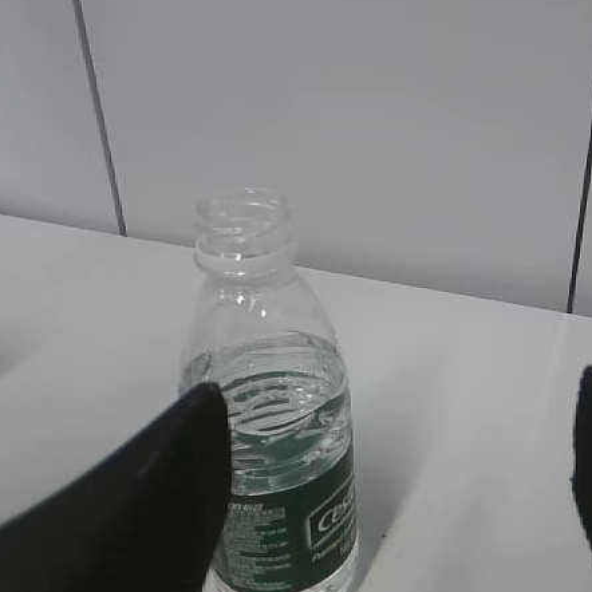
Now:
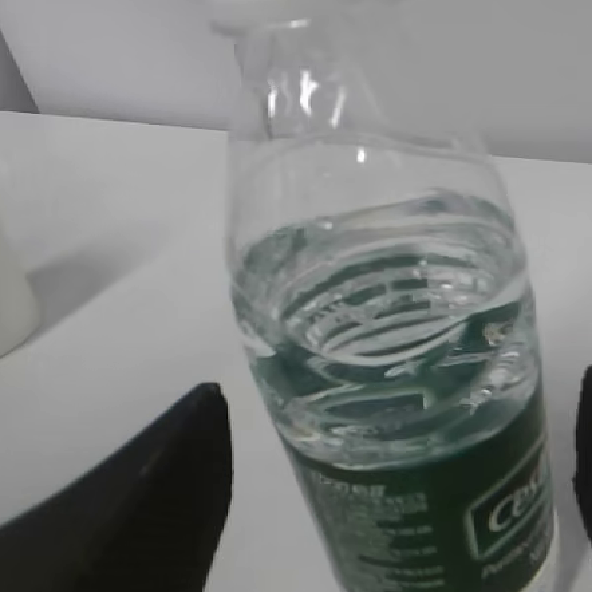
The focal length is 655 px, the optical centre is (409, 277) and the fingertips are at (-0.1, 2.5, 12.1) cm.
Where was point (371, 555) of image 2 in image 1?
[248, 550]
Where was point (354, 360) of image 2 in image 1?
[247, 433]
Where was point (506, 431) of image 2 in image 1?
[329, 473]
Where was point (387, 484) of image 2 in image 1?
[264, 502]
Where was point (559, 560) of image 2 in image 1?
[359, 553]
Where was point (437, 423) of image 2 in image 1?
[291, 468]
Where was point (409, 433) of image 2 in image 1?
[275, 474]
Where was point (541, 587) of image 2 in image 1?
[348, 570]
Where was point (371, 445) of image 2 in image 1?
[255, 480]
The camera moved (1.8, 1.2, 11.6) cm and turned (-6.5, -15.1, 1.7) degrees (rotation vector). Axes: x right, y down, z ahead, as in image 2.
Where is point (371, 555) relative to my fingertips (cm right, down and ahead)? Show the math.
In image 1: (248, 550)
Lens distortion: small
Corrected for the turn = (248, 550) rotated by (6.5, 15.1, -1.7) degrees = (433, 462)
Shift in y = 462 - 555 = -93 px
Pixels from centre = 462 - 277 = 185 px
Depth = (focal length * move down - pixels from centre * move ahead) / shift = (655 * 1.2 - 185 * 11.6) / (-93) = (786 - 2146) / (-93) = -1360 / (-93) = 14.6 cm
Right of the camera = (x - centre x) * depth / focal length = (371 - 409) * 14.6 / 655 = -0.8 cm
Down from the camera = (y - centre y) * depth / focal length = (555 - 277) * 14.6 / 655 = 6.2 cm
Offset = (right, down, depth) - fingertips = (-0.8, 6.2, 14.6) - (-0.1, 2.5, 12.1) = (-0.7, 3.7, 2.5) cm
Between the fingers? no
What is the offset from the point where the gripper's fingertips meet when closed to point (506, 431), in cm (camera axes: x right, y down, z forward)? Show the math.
In image 1: (329, 473)
Lens distortion: small, but the shift is too small to rely on once the turn is undone
Depth by eye ~ 12.8 cm
Right of the camera = (x - centre x) * depth / focal length = (506 - 409) * 12.8 / 655 = 1.9 cm
Down from the camera = (y - centre y) * depth / focal length = (431 - 277) * 12.8 / 655 = 3.0 cm
Offset = (right, down, depth) - fingertips = (1.9, 3.0, 12.8) - (-0.1, 2.5, 12.1) = (2.0, 0.5, 0.7) cm
Between the fingers? maybe
